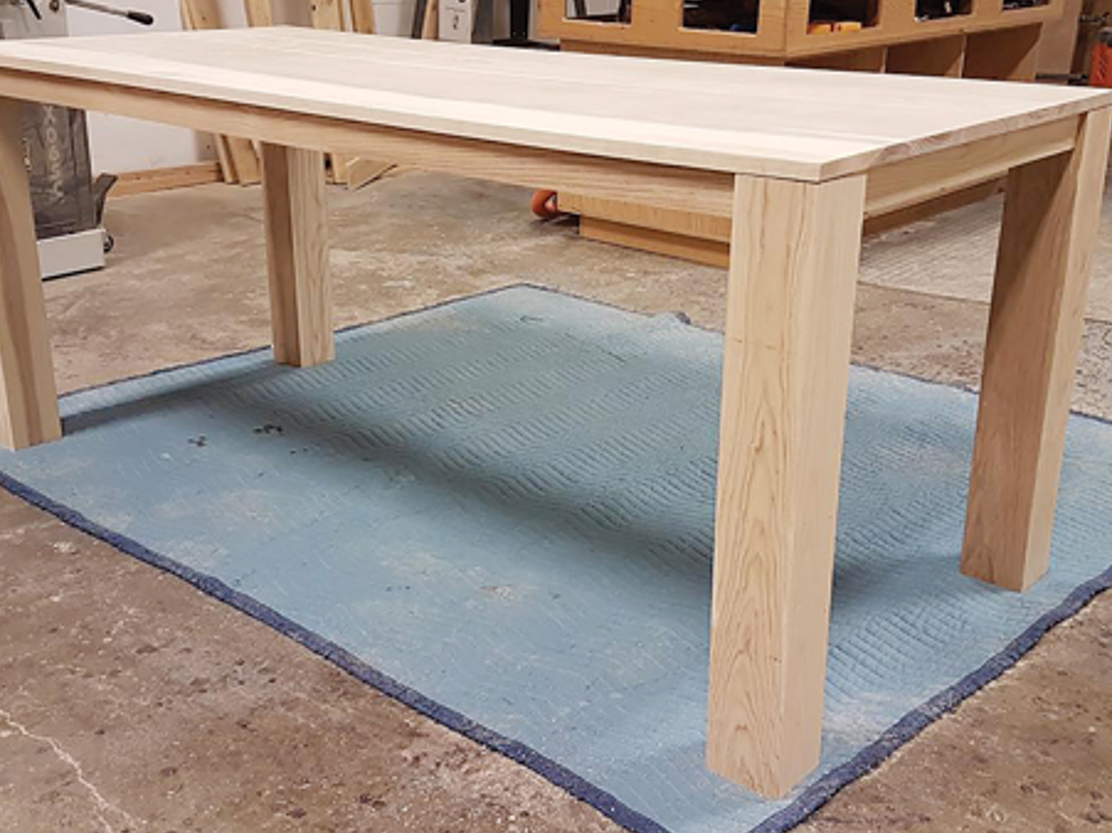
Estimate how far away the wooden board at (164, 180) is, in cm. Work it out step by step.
Opposite edges: (117, 185), (222, 171)
Actual span ≈ 37.5 cm
Span in pixels = sqrt((222 - 117)^2 + (185 - 171)^2) = 106 px
Focal length ≈ 1280 px
Distance = focal length * actual span / span in pixels = 1280 * 37.5 / 106 = 452.8 cm
